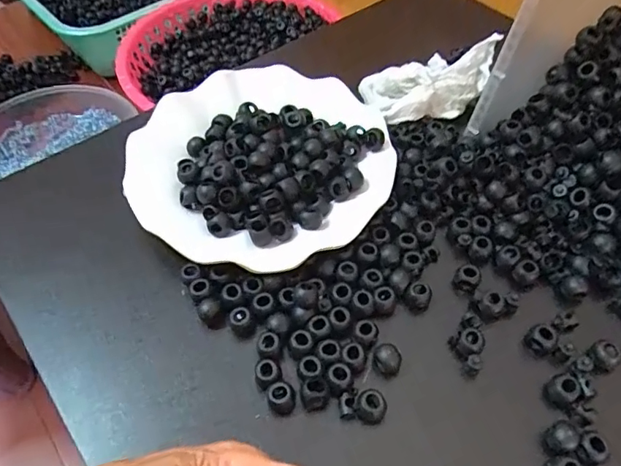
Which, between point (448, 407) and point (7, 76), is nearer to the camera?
point (448, 407)

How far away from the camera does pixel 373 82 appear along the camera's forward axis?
1.329 feet

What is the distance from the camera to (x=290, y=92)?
0.38 m

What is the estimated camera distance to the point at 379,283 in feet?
0.99

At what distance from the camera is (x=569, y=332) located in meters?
0.30

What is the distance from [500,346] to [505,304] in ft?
0.08

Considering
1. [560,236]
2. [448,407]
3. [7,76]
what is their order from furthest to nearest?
[7,76] → [560,236] → [448,407]

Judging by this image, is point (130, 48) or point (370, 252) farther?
point (130, 48)

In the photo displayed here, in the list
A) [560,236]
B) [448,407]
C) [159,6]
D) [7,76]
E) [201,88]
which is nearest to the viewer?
[448,407]

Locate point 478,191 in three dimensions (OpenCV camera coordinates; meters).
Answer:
(0.114, -0.028, 0.338)

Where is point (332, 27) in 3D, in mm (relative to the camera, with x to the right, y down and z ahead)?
(22, -201, 488)

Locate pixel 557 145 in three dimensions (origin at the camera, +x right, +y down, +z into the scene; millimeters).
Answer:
(162, -57, 329)

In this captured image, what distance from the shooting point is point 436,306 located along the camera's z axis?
310 mm

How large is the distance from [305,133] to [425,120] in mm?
99

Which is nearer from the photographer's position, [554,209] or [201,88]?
[554,209]

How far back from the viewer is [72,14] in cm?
85.9

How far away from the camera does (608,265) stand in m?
0.31

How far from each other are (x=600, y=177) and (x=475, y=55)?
137mm

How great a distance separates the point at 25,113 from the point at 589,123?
716 mm

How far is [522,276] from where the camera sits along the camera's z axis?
309 mm

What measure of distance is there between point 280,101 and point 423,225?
0.15 meters

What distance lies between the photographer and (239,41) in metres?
0.69

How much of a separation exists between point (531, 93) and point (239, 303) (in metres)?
0.24
